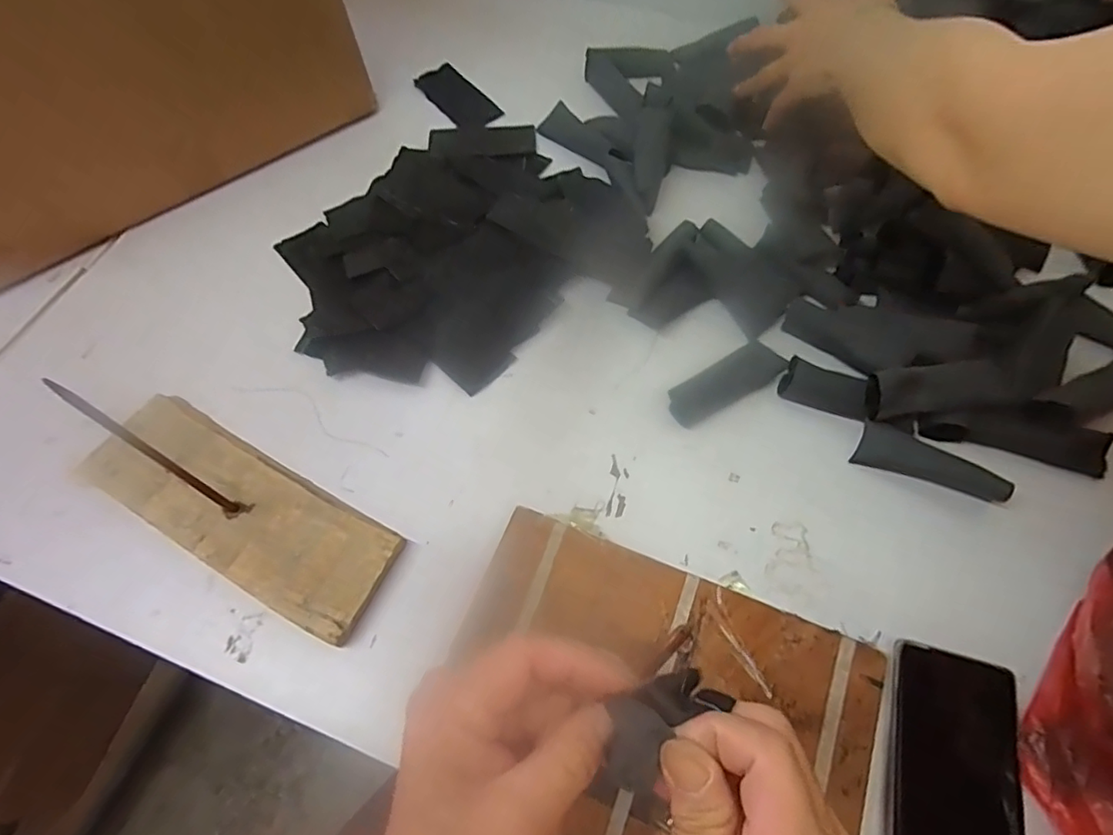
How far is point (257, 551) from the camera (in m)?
0.439
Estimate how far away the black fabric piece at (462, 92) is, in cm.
68.3
